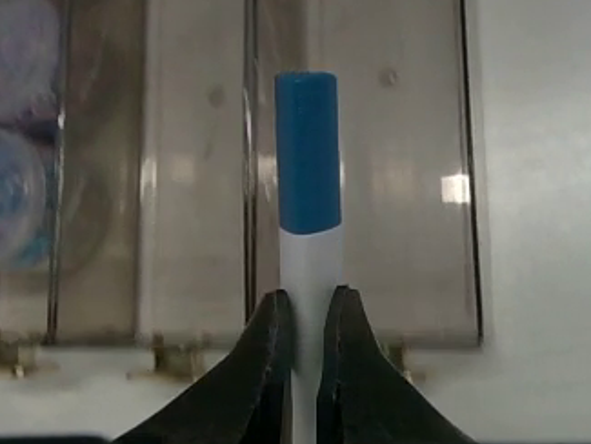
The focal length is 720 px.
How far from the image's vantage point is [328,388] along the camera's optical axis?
94 mm

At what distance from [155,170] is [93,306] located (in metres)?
0.067

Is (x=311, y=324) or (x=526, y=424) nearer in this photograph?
(x=311, y=324)

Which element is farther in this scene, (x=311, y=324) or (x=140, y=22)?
(x=140, y=22)

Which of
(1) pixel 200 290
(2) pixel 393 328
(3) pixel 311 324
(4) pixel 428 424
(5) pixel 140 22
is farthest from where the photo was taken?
(5) pixel 140 22

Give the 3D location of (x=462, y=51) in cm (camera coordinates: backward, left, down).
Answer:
(-29.4, -7.0, -7.0)

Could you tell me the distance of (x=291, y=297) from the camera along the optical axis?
139mm

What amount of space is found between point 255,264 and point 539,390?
0.416ft

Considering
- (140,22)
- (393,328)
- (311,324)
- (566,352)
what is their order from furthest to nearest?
1. (140,22)
2. (393,328)
3. (566,352)
4. (311,324)

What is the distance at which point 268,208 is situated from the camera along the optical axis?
0.314 m

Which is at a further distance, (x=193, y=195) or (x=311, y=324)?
(x=193, y=195)

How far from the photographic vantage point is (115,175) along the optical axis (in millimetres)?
323

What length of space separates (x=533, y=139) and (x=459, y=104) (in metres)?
0.034

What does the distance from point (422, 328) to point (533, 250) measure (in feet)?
0.177

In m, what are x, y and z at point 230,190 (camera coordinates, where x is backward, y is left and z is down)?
(-0.322, 0.029, -0.014)

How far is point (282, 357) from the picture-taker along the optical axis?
0.107 meters

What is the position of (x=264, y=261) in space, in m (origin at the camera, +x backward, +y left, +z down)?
(-0.311, 0.013, 0.017)

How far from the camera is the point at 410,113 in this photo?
301mm

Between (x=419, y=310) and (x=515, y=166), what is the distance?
7.0cm

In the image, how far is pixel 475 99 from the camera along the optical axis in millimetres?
293

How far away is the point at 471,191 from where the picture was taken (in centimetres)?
28.8

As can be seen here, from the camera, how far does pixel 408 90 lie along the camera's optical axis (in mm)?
302

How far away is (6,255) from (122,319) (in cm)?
5.8
